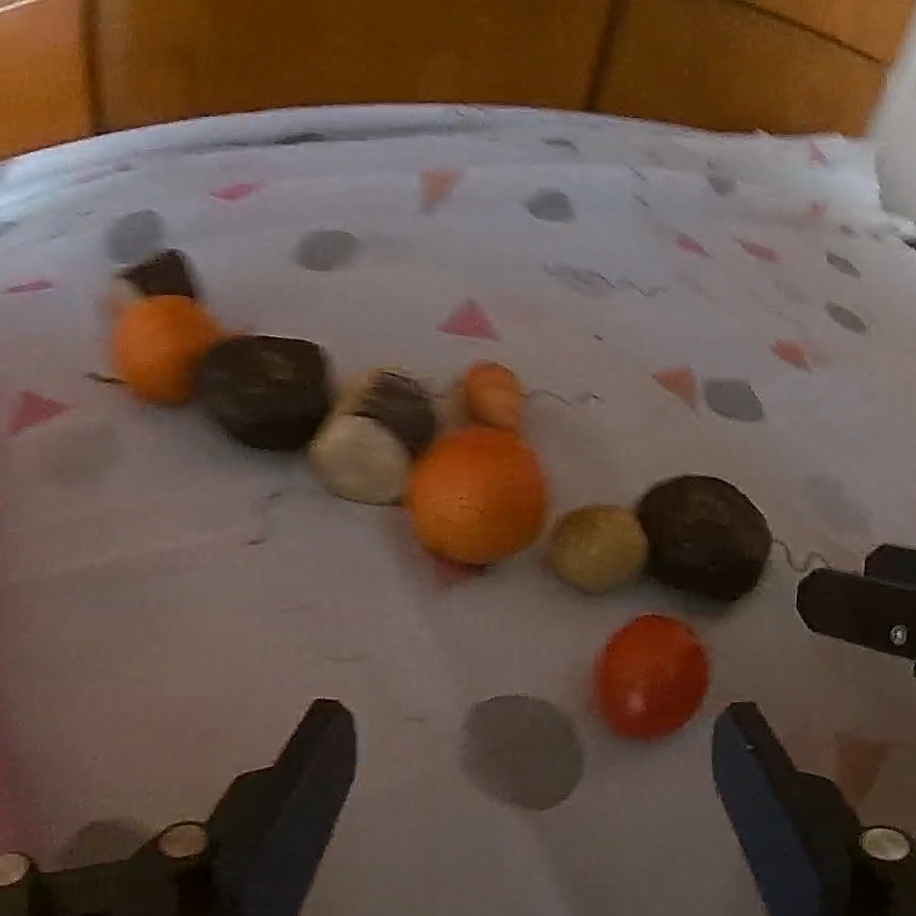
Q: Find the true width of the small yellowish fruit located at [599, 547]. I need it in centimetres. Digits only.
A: 2.8
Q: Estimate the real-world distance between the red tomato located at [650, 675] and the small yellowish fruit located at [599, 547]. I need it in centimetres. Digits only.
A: 4.1
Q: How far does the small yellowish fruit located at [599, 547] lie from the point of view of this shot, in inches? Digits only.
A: 7.0
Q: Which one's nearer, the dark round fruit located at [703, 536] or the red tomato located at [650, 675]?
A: red tomato
